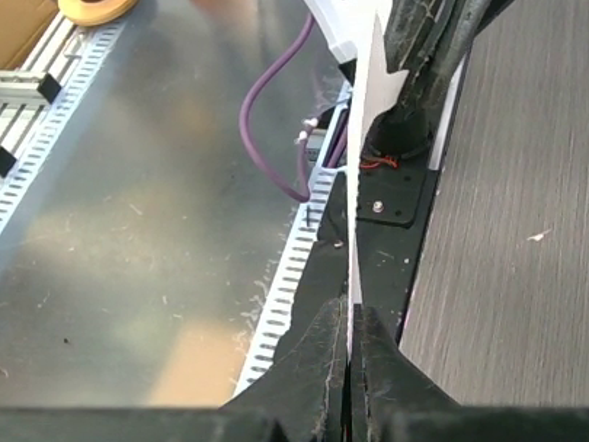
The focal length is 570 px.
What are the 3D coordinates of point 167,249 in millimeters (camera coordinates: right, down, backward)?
(-127, 29, -597)

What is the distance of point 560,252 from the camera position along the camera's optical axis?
1.561 feet

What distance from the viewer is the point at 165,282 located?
0.576 m

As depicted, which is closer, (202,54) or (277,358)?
(277,358)

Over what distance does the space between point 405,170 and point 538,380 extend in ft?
0.766

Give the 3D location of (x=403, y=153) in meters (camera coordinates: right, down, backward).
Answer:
(0.107, -0.066, -0.555)

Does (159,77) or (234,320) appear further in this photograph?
(159,77)

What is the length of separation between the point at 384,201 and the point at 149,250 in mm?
247

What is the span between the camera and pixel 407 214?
531 mm

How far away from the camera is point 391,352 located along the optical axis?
0.104 m

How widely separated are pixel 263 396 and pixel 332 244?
0.457 m

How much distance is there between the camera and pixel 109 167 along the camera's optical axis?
2.232 ft

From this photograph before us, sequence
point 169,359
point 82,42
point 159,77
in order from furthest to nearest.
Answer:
point 82,42 → point 159,77 → point 169,359

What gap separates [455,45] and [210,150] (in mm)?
533

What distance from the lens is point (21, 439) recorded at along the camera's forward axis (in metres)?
0.034

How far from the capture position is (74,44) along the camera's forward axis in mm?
818

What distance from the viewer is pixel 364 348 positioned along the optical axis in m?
0.107

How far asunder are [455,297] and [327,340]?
39.6 centimetres

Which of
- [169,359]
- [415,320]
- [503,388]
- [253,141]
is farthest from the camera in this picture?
[253,141]

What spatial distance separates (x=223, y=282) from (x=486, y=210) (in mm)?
260

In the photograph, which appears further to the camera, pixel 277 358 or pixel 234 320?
pixel 234 320

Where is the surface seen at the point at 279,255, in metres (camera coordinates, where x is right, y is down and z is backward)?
(-0.013, 0.033, -0.555)

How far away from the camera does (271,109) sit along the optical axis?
25.92 inches
